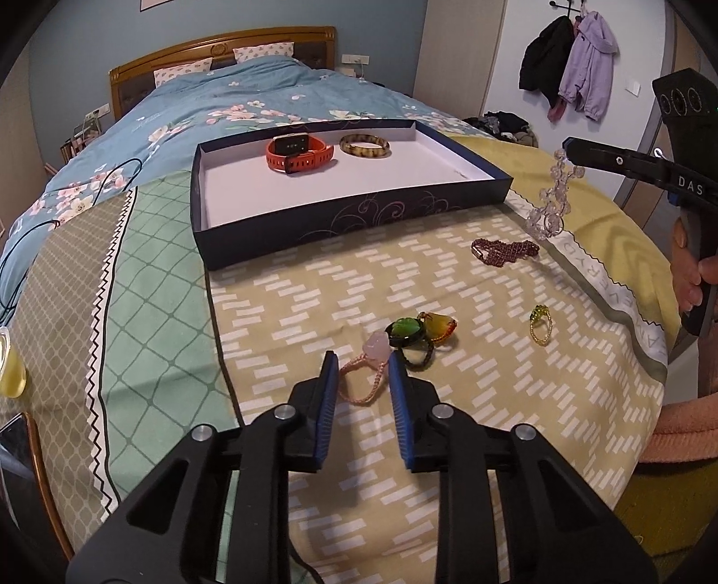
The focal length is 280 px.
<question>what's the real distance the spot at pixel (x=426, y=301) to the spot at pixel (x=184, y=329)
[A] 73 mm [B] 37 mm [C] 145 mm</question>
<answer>C</answer>
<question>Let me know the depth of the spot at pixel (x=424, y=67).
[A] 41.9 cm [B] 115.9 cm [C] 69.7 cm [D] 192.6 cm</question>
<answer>D</answer>
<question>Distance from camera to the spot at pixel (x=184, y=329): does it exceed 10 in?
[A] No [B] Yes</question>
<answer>A</answer>
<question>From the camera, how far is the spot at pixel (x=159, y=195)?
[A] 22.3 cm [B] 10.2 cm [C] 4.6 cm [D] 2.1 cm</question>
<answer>A</answer>
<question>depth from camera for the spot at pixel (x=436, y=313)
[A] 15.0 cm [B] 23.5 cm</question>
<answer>A</answer>
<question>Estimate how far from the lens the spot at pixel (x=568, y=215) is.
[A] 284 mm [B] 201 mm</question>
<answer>A</answer>
